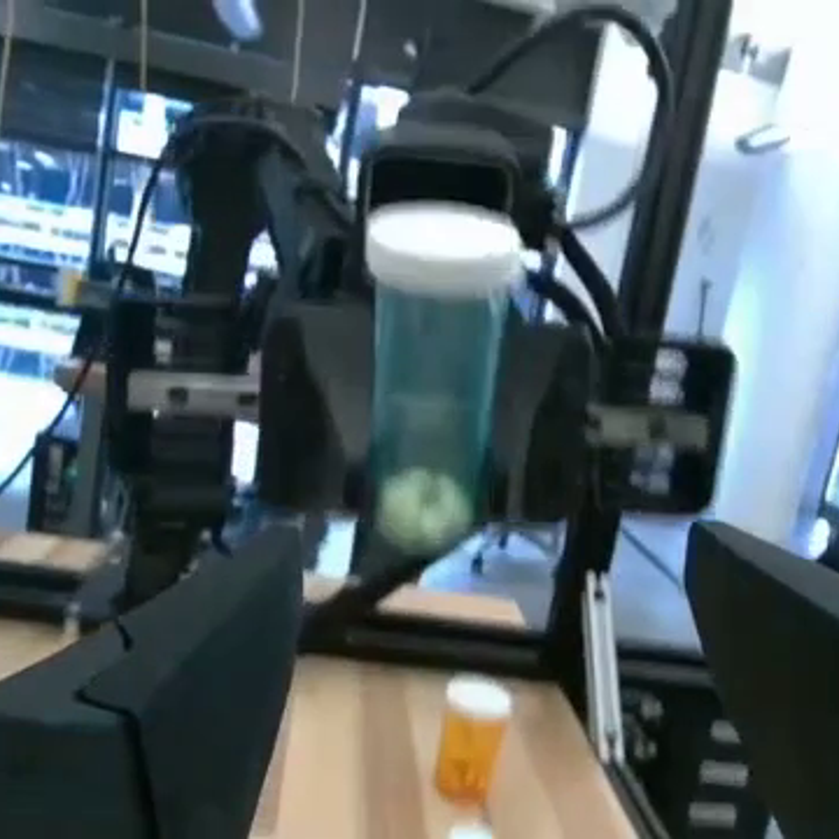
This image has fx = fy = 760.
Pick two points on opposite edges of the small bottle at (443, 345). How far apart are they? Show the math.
Real size ≈ 6.6 cm
Opposite edges: (443, 203), (443, 551)
Size in the image = 551 − 203 = 348 px
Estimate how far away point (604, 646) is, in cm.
62.3
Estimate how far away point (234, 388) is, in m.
0.222
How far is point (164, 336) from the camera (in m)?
0.221
